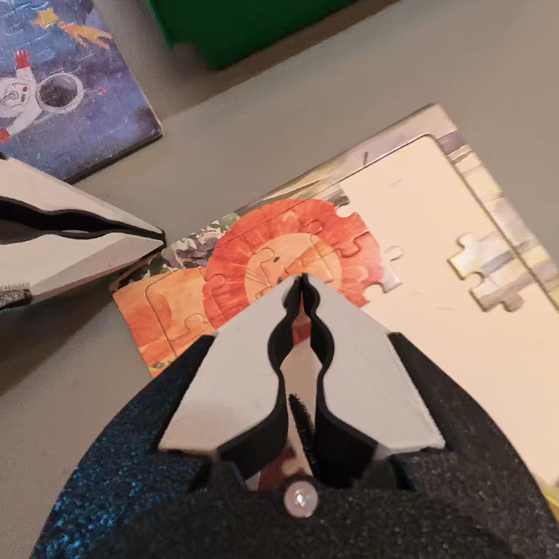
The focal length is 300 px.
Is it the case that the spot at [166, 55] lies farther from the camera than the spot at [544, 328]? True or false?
True.
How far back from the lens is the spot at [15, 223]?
5.9 in.
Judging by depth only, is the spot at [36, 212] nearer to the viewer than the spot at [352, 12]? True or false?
True.
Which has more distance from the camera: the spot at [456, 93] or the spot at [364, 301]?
The spot at [456, 93].
